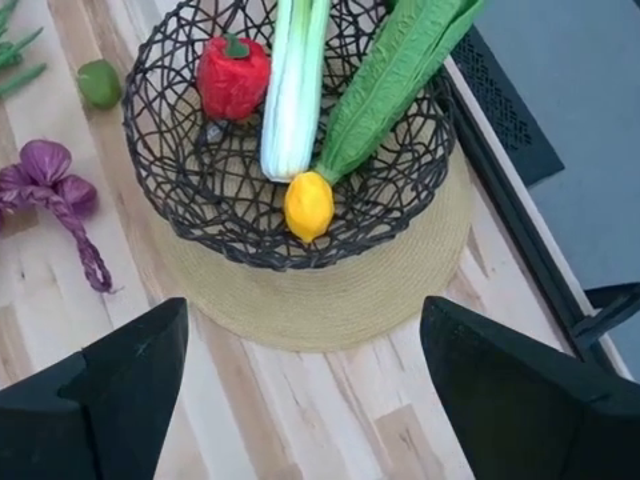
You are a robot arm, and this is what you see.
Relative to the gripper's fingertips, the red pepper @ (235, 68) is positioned 3.8 centimeters to the left, 6.7 centimeters up and 36.1 centimeters forward.
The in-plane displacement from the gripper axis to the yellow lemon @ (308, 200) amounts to 3.4 centimeters to the right and 5.6 centimeters down.
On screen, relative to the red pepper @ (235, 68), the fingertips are lower.
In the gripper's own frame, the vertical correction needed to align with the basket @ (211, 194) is 6.5 centimeters down.
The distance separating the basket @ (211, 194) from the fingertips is 39.3 centimeters.
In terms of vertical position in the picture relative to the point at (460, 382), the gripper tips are further up.
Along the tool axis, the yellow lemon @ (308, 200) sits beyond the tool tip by 32.0 centimeters.
